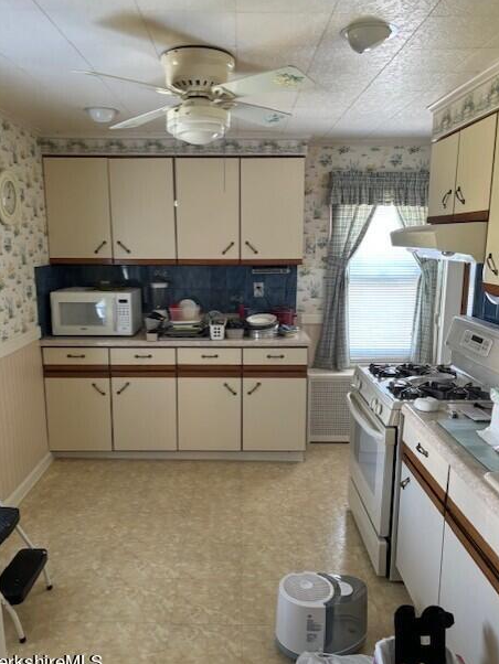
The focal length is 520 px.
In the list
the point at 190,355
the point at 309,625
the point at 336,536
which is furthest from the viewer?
the point at 190,355

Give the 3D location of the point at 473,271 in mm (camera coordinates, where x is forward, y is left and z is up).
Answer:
(3217, -1372, 369)

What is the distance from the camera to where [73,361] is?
371 cm

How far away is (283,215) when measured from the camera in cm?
379

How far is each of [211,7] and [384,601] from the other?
8.18 ft

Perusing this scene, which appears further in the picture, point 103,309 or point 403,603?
point 103,309

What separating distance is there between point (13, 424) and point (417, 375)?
244cm

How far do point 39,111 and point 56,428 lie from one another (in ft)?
7.00

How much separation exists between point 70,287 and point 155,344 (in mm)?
924

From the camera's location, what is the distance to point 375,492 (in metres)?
2.53

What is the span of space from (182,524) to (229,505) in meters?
0.34

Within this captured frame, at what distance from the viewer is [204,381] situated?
3746 mm

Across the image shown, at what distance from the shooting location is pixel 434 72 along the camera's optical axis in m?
2.30

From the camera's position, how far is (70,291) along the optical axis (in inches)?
147

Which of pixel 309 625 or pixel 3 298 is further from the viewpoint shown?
pixel 3 298

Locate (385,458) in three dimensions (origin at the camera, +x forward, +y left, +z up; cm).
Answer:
(239, -63, -58)

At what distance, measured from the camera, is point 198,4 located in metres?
1.65

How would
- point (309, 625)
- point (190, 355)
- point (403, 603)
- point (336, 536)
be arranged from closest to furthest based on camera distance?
point (309, 625) → point (403, 603) → point (336, 536) → point (190, 355)

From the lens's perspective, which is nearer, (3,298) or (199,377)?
(3,298)

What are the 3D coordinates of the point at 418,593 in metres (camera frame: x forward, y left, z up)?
(2.13, -0.70, -1.08)

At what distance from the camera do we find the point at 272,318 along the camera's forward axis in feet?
12.6

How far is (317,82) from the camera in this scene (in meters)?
2.45

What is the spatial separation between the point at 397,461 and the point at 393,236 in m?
1.15
